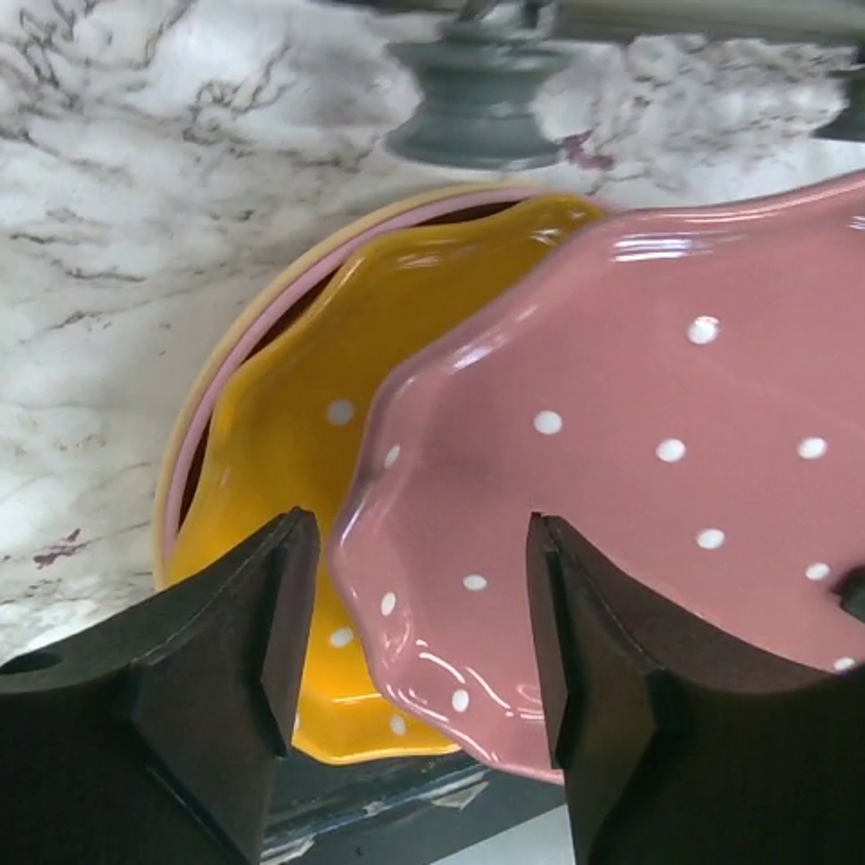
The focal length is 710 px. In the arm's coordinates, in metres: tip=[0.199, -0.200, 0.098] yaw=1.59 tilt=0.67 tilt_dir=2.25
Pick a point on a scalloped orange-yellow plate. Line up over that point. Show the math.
Scalloped orange-yellow plate: at (285, 433)
Going straight down, the gripper lands at: (388, 498)
Gap right in the picture ≈ -0.009 m
Gap up in the picture ≈ 0.000 m
Picture right, in the arm's axes = (cos(yaw), sin(yaw)) = (cos(1.59), sin(1.59)) = (-0.019, 1.000)
Picture up, in the arm's axes = (-sin(yaw), cos(yaw)) = (-1.000, -0.019)
Move = gap right * picture right + gap up * picture up = -0.009 * (-0.019, 1.000) + 0.000 * (-1.000, -0.019) = (0.000, -0.009) m
New position = tip + move = (0.199, -0.200) + (0.000, -0.009) = (0.199, -0.209) m
Distance to move = sqrt(0.000^2 + (-0.009)^2) = 0.009 m
Lined up already (within 0.02 m)? 0.009 < 0.02, so yes
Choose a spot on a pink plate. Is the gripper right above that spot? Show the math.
Pink plate: at (761, 395)
Going straight down, the gripper lands at: (388, 498)
Gap right in the picture ≈ 0.073 m
Gap up in the picture ≈ 0.022 m
Picture right, in the arm's axes = (cos(yaw), sin(yaw)) = (cos(1.59), sin(1.59)) = (-0.019, 1.000)
Picture up, in the arm's axes = (-sin(yaw), cos(yaw)) = (-1.000, -0.019)
Move = gap right * picture right + gap up * picture up = 0.073 * (-0.019, 1.000) + 0.022 * (-1.000, -0.019) = (-0.023, 0.073) m
New position = tip + move = (0.199, -0.200) + (-0.023, 0.073) = (0.176, -0.127) m
Distance to move = sqrt((-0.023)^2 + 0.073^2) = 0.077 m
Lined up (within 0.02 m)? 0.077 >= 0.02, so no
